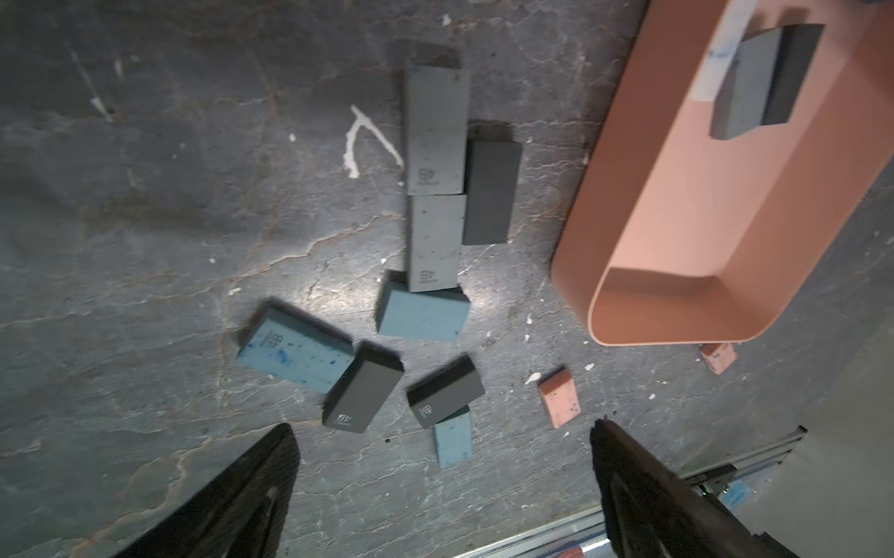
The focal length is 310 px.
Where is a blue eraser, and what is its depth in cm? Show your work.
Location: (287, 349)
Edge pixels: (252, 333), (342, 373)
Size in pixels = sqrt((342 - 252)^2 + (373 - 333)^2) = 98 px
True size ≈ 4.4 cm
Distance from the camera = focal length * true size / size in pixels = 310 * 4.4 / 98 = 13.9 cm
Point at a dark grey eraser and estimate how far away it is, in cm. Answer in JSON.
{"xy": [495, 157], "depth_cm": 13.5}
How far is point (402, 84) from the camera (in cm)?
12.0
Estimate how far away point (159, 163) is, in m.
0.105
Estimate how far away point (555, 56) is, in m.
0.135
